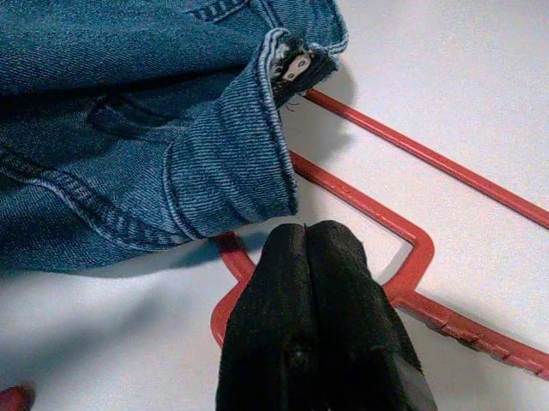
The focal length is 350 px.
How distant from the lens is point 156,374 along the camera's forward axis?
0.100 m

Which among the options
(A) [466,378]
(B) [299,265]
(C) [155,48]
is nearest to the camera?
(B) [299,265]

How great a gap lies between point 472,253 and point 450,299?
0.023 m

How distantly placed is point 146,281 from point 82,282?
0.070ft

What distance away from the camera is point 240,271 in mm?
111

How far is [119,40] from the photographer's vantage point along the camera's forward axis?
11.9 centimetres

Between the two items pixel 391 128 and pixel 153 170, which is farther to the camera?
pixel 391 128

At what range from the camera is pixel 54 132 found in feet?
0.410

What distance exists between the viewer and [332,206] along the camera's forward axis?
0.133 meters

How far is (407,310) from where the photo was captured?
10.6 centimetres

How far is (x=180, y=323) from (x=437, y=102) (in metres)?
0.162

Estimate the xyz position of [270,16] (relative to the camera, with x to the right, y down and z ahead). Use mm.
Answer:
(-2, -90, 163)

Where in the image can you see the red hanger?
(412,258)

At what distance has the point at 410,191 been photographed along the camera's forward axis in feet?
0.451

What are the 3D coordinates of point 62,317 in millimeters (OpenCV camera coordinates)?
(-69, 37, 109)

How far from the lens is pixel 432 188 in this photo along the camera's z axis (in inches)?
5.50

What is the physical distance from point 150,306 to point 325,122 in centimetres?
11.1
